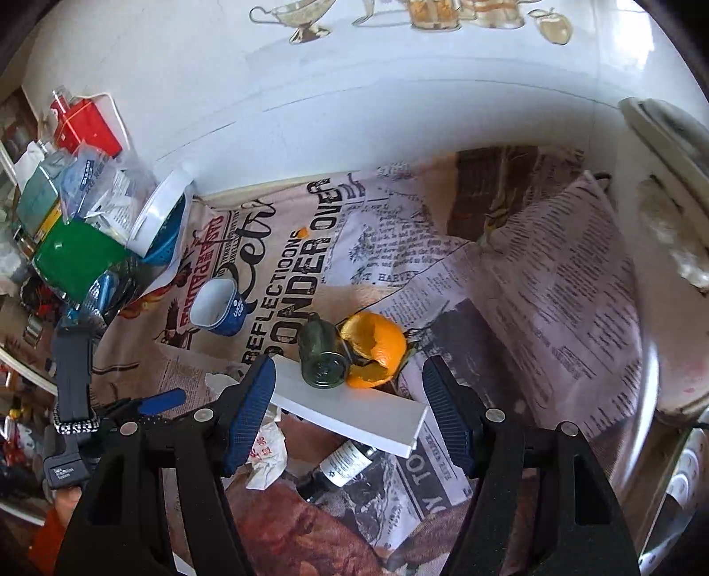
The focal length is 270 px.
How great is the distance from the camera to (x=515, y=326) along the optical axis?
0.663ft

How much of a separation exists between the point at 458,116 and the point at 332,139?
0.570ft

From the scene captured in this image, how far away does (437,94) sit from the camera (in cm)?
24.3

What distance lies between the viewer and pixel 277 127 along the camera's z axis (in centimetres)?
33.6

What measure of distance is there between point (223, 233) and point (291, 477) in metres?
0.417

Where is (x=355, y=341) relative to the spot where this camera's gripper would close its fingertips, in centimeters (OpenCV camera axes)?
(0.6, 0.5, 10.5)

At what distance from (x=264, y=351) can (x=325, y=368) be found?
0.356ft

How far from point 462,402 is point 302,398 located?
15.7 centimetres

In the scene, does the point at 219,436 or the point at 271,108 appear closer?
the point at 219,436

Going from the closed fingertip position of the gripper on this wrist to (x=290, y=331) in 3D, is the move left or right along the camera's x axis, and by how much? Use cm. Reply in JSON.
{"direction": "left", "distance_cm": 6.3}

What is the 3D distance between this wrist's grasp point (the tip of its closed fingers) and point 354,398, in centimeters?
9.3

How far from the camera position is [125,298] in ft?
1.196

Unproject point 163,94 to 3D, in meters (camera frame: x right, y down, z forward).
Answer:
(-0.310, -0.337, 0.289)

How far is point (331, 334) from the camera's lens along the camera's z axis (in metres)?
0.229

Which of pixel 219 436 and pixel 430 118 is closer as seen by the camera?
pixel 219 436

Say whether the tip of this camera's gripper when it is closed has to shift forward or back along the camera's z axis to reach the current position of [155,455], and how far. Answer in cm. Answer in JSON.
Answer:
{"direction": "back", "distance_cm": 7.2}

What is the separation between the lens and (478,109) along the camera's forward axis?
239mm

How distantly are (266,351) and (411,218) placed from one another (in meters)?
0.248

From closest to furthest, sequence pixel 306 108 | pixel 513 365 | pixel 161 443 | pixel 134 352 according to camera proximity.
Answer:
pixel 161 443
pixel 513 365
pixel 306 108
pixel 134 352

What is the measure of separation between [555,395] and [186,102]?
58.8 cm

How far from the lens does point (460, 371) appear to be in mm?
223

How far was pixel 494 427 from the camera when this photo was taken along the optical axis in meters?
0.067

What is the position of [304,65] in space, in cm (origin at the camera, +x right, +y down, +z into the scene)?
(-5.2, -28.0, 24.7)

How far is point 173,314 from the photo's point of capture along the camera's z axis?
37.9cm

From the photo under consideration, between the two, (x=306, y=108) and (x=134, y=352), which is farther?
(x=134, y=352)

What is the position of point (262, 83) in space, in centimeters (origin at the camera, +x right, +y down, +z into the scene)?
(-11.4, -28.4, 27.6)

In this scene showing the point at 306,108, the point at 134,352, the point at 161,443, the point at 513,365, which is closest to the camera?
the point at 161,443
